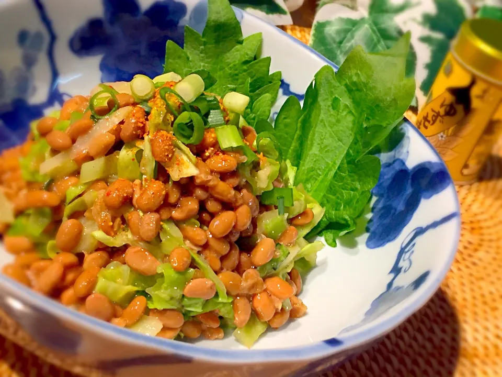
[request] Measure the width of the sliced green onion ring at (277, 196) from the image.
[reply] About 9mm
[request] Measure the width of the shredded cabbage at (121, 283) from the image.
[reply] About 16mm
